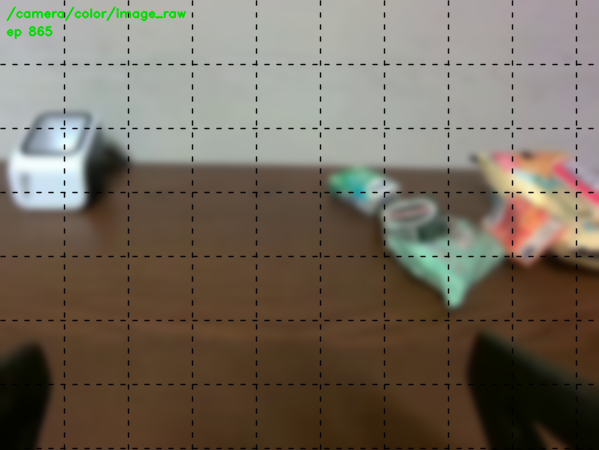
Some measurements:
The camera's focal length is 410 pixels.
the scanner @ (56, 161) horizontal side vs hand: Left
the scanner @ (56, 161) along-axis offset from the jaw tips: 372mm
